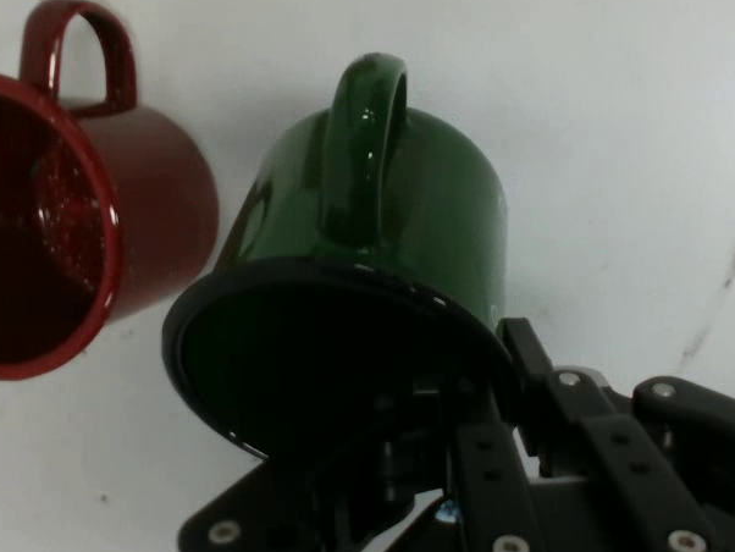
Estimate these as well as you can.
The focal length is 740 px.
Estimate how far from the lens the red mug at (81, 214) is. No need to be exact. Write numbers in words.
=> Thirty-two centimetres
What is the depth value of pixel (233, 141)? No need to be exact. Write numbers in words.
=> Thirty centimetres
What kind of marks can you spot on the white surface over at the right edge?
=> Faint dark smudges or scuffs
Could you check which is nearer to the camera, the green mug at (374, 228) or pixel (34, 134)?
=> The green mug at (374, 228)
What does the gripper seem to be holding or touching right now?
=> The gripper appears to be gripping the rim of a green mug.
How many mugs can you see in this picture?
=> Two mugs
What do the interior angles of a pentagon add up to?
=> 540 degrees
